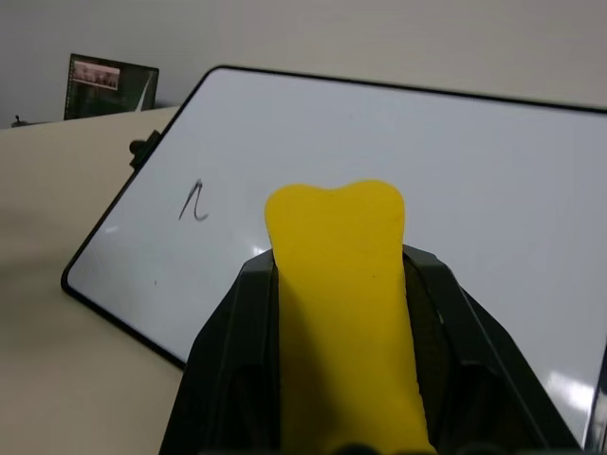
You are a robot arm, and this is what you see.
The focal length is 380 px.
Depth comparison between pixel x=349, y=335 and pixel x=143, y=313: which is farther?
pixel x=143, y=313
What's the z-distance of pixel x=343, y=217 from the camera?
about 3.7 inches
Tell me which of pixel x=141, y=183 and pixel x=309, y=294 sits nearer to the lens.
pixel x=309, y=294
